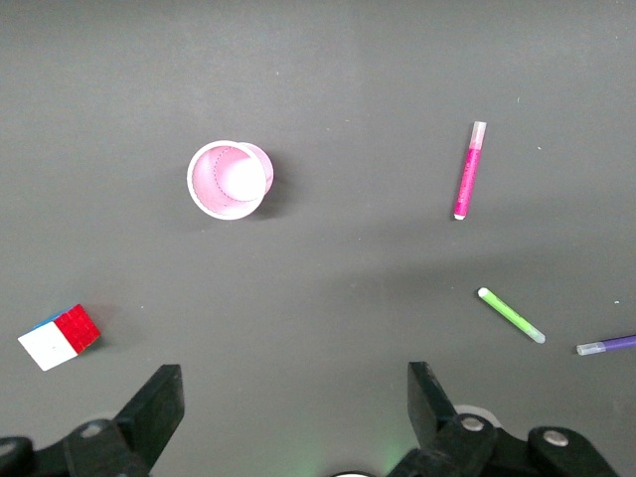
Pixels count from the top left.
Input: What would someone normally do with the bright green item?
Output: It looks like a marker pen, which is normally used for drawing, colouring or writing.
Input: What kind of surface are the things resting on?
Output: They are resting on a plain, flat grey surface with a few tiny specks on it.
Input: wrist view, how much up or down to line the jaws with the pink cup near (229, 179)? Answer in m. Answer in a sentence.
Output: Go 0.117 m up.
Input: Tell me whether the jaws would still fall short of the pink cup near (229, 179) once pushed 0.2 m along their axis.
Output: Yep
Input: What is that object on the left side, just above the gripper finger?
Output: It is a puzzle-style cube with white, red and blue faces showing.
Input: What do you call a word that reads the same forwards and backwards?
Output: A palindrome
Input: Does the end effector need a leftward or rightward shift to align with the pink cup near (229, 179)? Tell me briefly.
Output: Left, as far as I can tell.
